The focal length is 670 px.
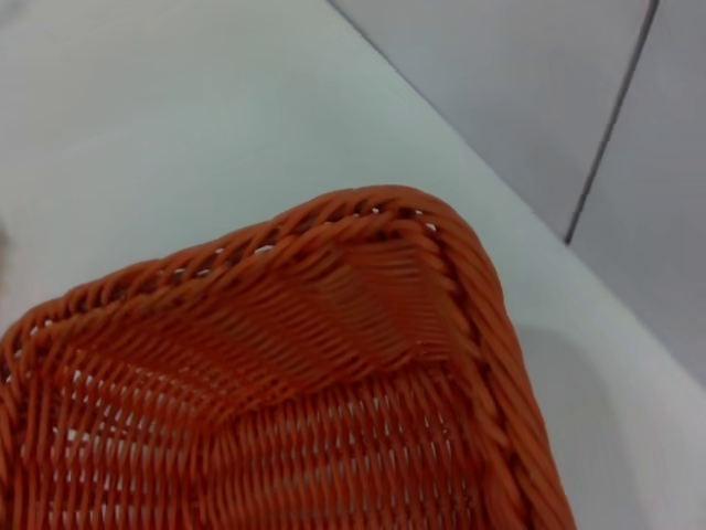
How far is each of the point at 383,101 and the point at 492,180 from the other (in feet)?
0.289

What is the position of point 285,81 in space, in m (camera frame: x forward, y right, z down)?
(0.427, -0.048, -0.118)

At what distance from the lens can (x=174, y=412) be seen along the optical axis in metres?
0.303

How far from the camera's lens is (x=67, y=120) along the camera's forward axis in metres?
0.418

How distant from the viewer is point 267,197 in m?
0.383

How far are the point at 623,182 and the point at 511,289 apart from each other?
8.7 cm

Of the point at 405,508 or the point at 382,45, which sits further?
the point at 382,45

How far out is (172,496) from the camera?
0.292 m

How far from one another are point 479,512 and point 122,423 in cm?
15.6

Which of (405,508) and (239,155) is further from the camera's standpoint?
(239,155)

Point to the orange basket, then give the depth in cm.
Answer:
(321,377), 30.9 cm

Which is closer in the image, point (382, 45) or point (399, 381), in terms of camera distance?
point (399, 381)

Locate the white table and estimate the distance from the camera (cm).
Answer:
(167,133), 41.0 cm

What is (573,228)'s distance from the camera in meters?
0.337

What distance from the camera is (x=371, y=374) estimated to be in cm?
31.2

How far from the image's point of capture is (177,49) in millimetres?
445

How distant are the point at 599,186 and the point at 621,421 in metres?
0.110

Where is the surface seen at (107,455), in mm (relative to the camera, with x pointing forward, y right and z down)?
(285, -107, 80)

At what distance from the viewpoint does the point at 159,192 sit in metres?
0.388
